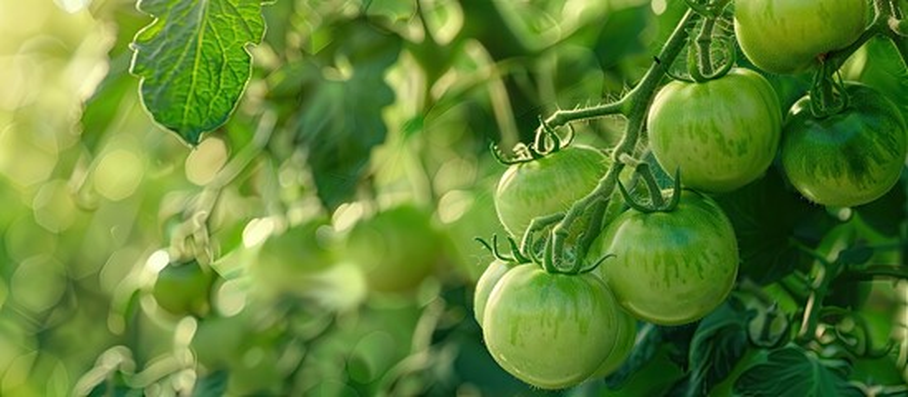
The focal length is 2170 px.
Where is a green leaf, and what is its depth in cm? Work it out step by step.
Pixel: (346, 108)
Edges: (324, 205), (364, 22)
Size in the image = √((364 − 324)² + (205 − 22)²) = 187 px
Physical size ≈ 12.1 cm
Depth = focal length × physical size ÷ size in the image = 2170 × 12.1 ÷ 187 = 140.4 cm
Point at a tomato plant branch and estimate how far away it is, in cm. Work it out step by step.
Pixel: (627, 139)
Edges: (554, 255), (690, 10)
Size in the image = √((690 − 554)² + (255 − 10)²) = 280 px
Physical size ≈ 12.7 cm
Depth = focal length × physical size ÷ size in the image = 2170 × 12.7 ÷ 280 = 98.4 cm
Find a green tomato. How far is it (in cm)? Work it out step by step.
Pixel: (670, 260)
Edges: (601, 273), (736, 248)
Size in the image = √((736 − 601)² + (273 − 248)²) = 137 px
Physical size ≈ 6.1 cm
Depth = focal length × physical size ÷ size in the image = 2170 × 6.1 ÷ 137 = 96.6 cm
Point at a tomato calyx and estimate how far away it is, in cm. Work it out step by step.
Pixel: (544, 257)
Edges: (477, 240), (612, 255)
Size in the image = √((612 − 477)² + (255 − 240)²) = 136 px
Physical size ≈ 6.0 cm
Depth = focal length × physical size ÷ size in the image = 2170 × 6.0 ÷ 136 = 95.7 cm
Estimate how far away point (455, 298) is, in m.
1.440
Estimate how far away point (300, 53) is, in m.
1.453
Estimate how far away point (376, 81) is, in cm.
140.2
